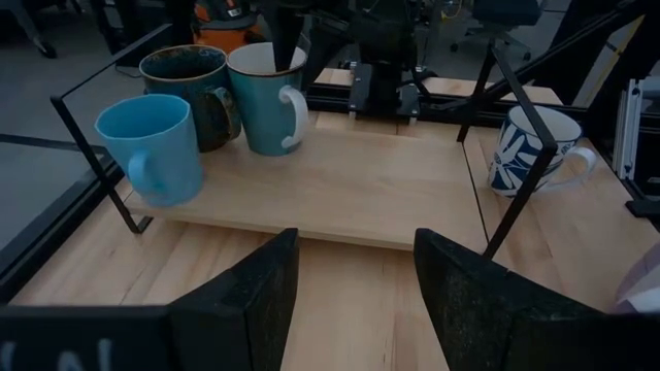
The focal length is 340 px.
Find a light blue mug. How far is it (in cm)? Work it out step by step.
Pixel: (145, 127)
Edges: (138, 96), (162, 206)
Apparent size = √((162 − 138)² + (206 − 96)²) = 113 px
True size ≈ 12.0 cm
Depth = focal length × true size ÷ apparent size = 340 × 12.0 ÷ 113 = 36.1 cm
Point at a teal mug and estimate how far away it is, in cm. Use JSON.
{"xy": [269, 97], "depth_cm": 37.4}
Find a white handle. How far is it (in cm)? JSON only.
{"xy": [290, 94], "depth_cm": 36.6}
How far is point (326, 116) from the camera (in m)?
0.594
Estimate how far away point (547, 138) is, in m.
0.249
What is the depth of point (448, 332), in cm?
8.4
